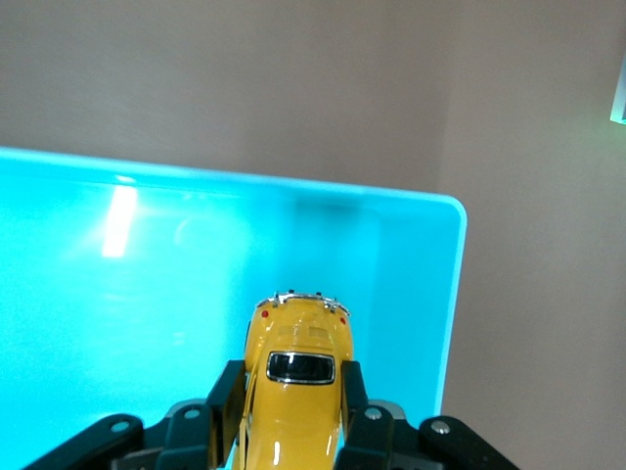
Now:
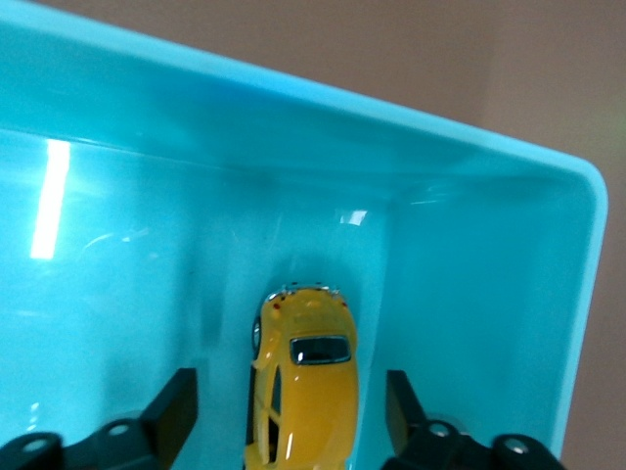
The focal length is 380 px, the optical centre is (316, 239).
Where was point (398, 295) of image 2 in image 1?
[385, 271]
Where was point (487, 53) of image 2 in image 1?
[446, 106]
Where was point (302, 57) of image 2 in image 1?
[319, 129]
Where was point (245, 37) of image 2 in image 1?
[284, 122]
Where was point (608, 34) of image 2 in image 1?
[545, 78]
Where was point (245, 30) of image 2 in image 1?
[284, 118]
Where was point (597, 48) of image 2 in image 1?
[536, 89]
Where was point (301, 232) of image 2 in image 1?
[323, 235]
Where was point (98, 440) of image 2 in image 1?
on the gripper
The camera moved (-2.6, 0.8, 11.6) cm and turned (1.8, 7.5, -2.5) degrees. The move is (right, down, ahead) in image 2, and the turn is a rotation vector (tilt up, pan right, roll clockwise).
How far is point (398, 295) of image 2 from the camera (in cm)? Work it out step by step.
Same point in image 1: (385, 271)
Lens distortion: small
With the camera's turn undone = (385, 271) rotated by (-1.8, -7.5, 2.5) degrees = (333, 284)
Parallax in x = 333 - 398 = -65 px
Pixels from centre = 333 - 316 = 17 px
Depth = (focal length * move right - pixels from centre * move ahead) / parallax = (380 * (-2.6) - 17 * 11.6) / (-65) = (-988 - 197.2) / (-65) = -1185.2 / (-65) = 18.2 cm
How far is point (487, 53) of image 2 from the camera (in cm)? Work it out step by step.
Same point in image 1: (446, 106)
Lens distortion: small
With the camera's turn undone = (446, 106) rotated by (-1.8, -7.5, 2.5) degrees = (397, 128)
Parallax in x = 397 - 487 = -90 px
Pixels from centre = 397 - 316 = 81 px
Depth = (focal length * move right - pixels from centre * move ahead) / parallax = (380 * (-2.6) - 81 * 11.6) / (-90) = (-988 - 939.6) / (-90) = -1927.6 / (-90) = 21.4 cm
